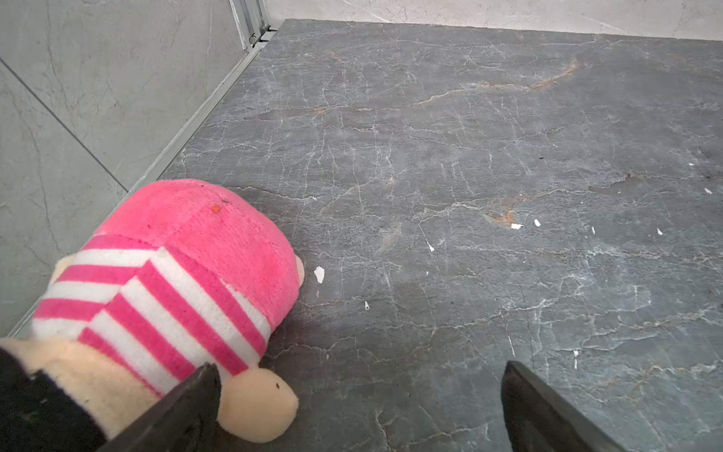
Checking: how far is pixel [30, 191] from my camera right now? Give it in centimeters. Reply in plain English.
The camera is separated from pixel [30, 191] by 20.8 cm.
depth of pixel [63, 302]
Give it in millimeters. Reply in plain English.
The distance between the lens and pixel [63, 302] is 97 mm.
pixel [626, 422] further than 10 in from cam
No.
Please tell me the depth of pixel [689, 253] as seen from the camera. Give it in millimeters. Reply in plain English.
From the viewpoint of this photo, pixel [689, 253] is 171 mm away.
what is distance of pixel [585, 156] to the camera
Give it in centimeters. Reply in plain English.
The distance between the lens and pixel [585, 156] is 21.7 cm.
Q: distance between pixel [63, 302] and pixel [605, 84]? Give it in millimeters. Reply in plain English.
From pixel [63, 302] to pixel [605, 84] it is 398 mm.
